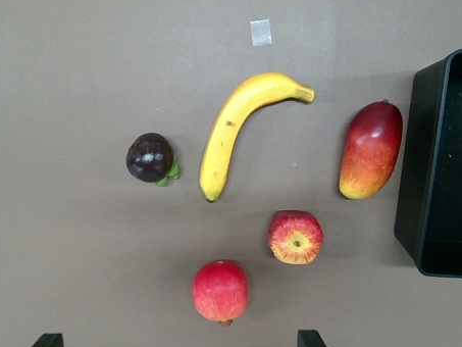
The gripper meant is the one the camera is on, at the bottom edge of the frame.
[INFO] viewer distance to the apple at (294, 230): 47.2 centimetres.
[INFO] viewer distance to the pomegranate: 49.7 centimetres.
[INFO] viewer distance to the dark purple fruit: 48.3 centimetres.
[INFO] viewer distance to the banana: 47.2 centimetres.
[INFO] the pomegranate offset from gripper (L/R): Right by 2.4 centimetres.
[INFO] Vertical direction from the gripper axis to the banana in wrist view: Up.
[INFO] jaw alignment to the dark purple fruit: Left by 5.9 centimetres, up by 7.0 centimetres.
